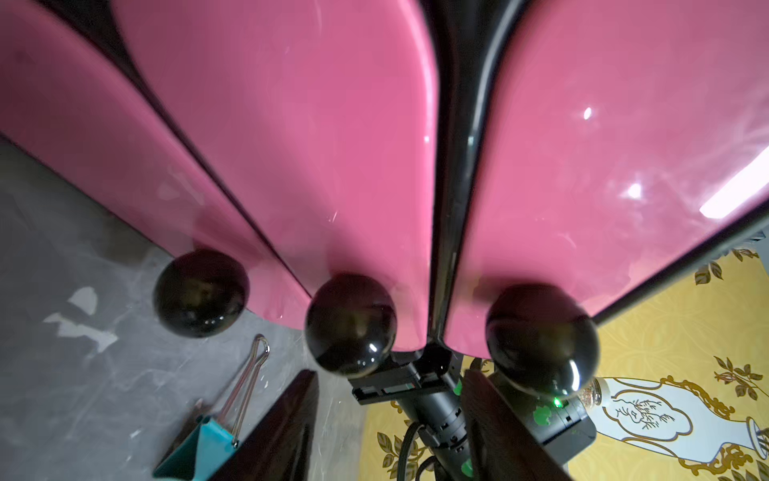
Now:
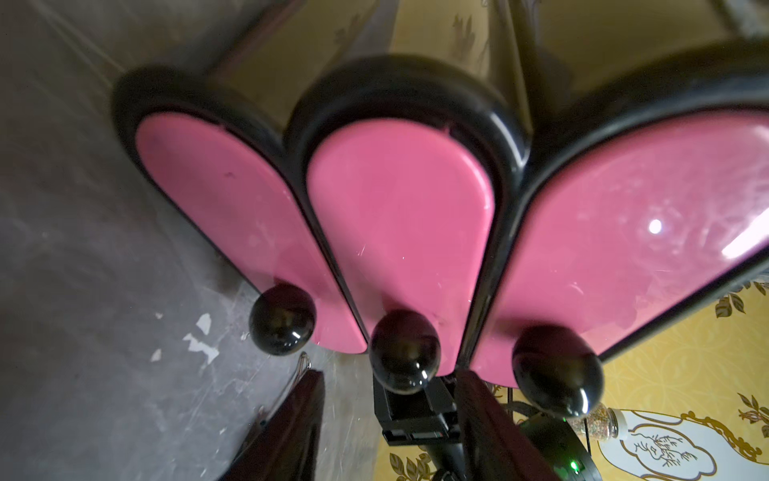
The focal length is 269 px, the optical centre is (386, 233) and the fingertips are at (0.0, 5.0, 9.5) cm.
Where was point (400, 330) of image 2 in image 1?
[342, 299]
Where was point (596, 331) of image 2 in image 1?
[589, 288]
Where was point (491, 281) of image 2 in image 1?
[455, 226]
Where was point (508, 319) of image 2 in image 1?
[481, 278]
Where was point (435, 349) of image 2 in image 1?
[389, 321]
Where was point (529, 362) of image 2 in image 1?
[507, 330]
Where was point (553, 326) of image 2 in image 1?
[536, 284]
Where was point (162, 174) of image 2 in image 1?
out of view
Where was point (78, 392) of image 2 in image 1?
out of view
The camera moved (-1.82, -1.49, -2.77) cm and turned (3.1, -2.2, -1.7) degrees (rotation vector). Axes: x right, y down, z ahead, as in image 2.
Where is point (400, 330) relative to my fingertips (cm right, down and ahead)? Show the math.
In image 1: (342, 299)
Lens distortion: small
With the camera's turn undone = (342, 299) rotated by (-3.1, 2.2, 1.7) degrees = (350, 313)
Shift in x = 350 - 400 = -50 px
Pixels from centre = 350 - 386 = -36 px
Depth = (focal length * move right - pixels from centre * move ahead) / shift = (269 * (-1.82) - (-36) * (-2.77)) / (-50) = (-489.58 - 99.72) / (-50) = -589.3 / (-50) = 11.8 cm
Right of the camera ≈ 0.6 cm
Down from the camera ≈ 4.0 cm
Offset = (right, down, depth) - fingertips = (0.6, 4.0, 11.8) - (0.0, 5.0, 9.5) = (0.6, -1.0, 2.3) cm
Between the fingers? no
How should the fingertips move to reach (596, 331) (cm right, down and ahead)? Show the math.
In image 1: (589, 288)
Lens distortion: small, but non-square pixels can throw off triangulation
Estimated depth ≈ 9.8 cm
Right of the camera ≈ 7.7 cm
Down from the camera ≈ 3.4 cm
Offset = (right, down, depth) - fingertips = (7.7, 3.4, 9.8) - (0.0, 5.0, 9.5) = (7.7, -1.6, 0.3) cm
Between the fingers? no
